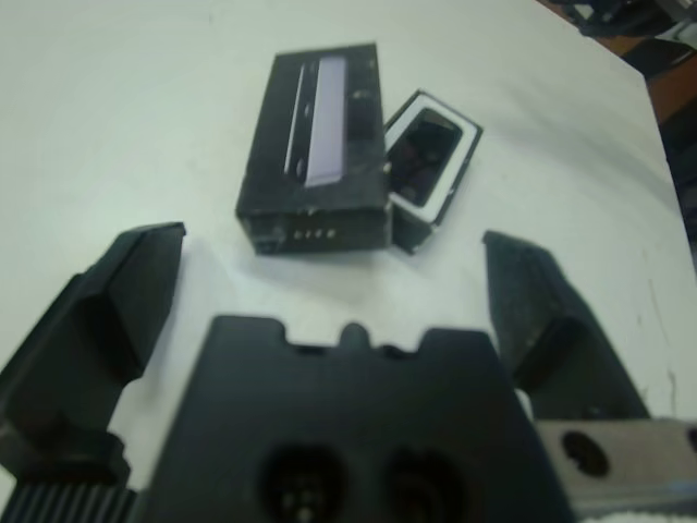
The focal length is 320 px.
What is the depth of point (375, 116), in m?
0.132
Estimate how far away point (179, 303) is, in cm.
11.4
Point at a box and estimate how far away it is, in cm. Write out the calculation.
Position in the image: (316, 185)
Opposite edges: (249, 157), (383, 145)
Apparent span = √((383 - 249)² + (157 - 145)²) = 135 px
Physical span ≈ 5.2 cm
Depth = focal length · physical span / apparent span = 320 · 5.2 / 135 = 12.3 cm
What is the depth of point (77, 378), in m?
0.066
